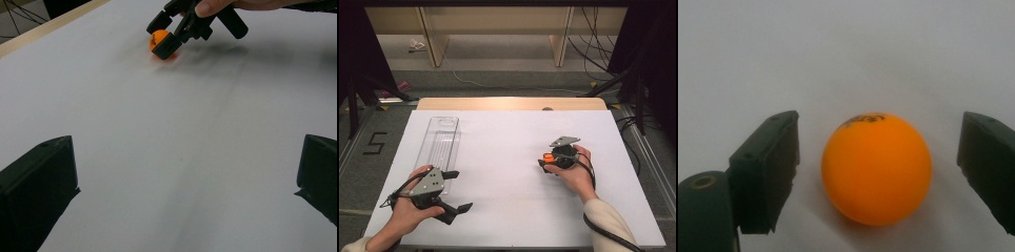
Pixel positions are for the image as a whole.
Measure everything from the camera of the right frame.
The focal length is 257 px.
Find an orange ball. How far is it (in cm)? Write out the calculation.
Position in the image: (875, 167)
Edges: (877, 113), (877, 225)
Size in pixels = 225 - 113 = 112 px
Real size ~ 4.0 cm
Depth = focal length * real size / size in pixels = 257 * 4.0 / 112 = 9.2 cm
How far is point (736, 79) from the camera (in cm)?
13.9
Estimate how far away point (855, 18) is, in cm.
16.6
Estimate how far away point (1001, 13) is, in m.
0.17
